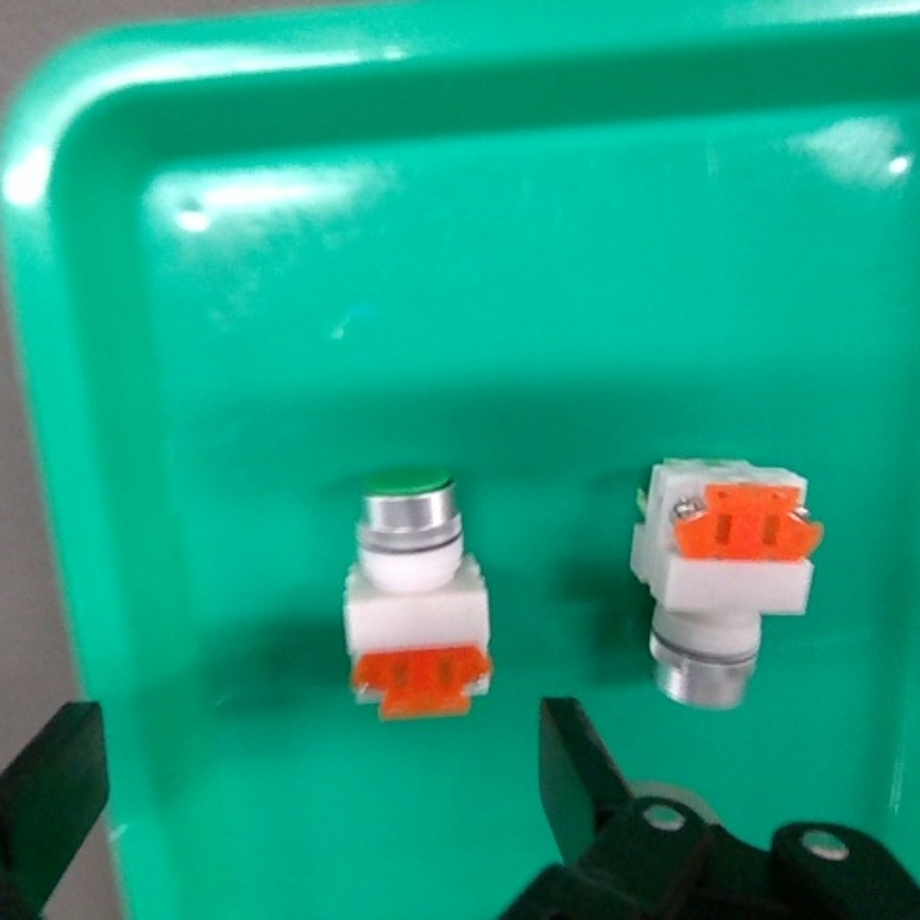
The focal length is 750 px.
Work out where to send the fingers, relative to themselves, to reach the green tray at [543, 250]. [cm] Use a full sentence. The arm brings its fingertips to the green tray by translating the gripper 5.6 cm right, 11.7 cm up and 4.2 cm forward.
